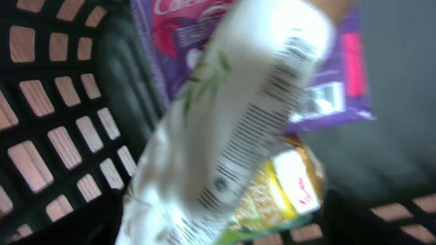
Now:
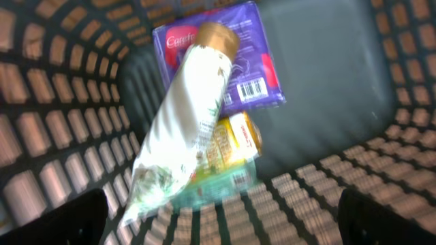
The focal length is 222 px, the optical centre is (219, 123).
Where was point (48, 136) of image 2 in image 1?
out of view
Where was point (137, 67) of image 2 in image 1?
[126, 40]
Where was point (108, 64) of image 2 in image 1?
[69, 41]
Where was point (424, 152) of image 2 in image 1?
out of view
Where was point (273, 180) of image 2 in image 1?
hidden
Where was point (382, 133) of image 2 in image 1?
out of view
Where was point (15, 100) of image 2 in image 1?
out of view
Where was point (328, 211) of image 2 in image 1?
out of view
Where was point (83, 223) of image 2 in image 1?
on the gripper
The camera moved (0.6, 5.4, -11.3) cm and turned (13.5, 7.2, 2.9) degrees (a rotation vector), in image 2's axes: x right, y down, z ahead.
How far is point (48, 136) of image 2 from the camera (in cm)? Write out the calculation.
In image 1: out of view, so can't triangulate
Depth by eye ≈ 15.4 cm
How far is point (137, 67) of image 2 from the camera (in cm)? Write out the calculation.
In image 1: (126, 40)
Lens distortion: small
Without the rotation = (126, 40) rotated by (-13.5, -7.2, -2.9) degrees = (95, 98)
Shift in x = 95 − 137 = -42 px
Pixels from centre = 95 − 219 = -124 px
Depth = (focal length × move right − pixels from centre × move ahead) ÷ shift = (222 × 0.6 − (-124) × (-11.3)) ÷ (-42) = (133.2 − 1401.2) ÷ (-42) = -1268 ÷ (-42) = 30.2 cm
